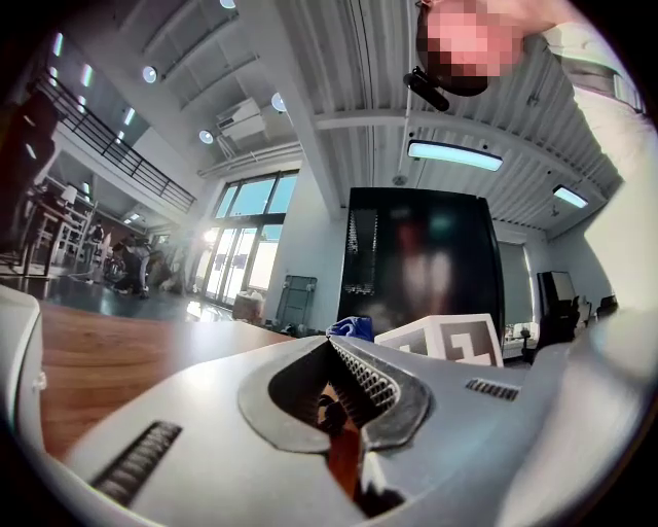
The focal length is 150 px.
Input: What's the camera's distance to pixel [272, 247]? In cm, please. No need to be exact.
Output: 395 centimeters
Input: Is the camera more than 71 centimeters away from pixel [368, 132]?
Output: yes
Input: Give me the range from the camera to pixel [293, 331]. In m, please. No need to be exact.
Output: 2.70 meters
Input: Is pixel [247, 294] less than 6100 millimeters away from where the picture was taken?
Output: yes
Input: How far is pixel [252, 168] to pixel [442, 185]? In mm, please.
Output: 5657 millimeters
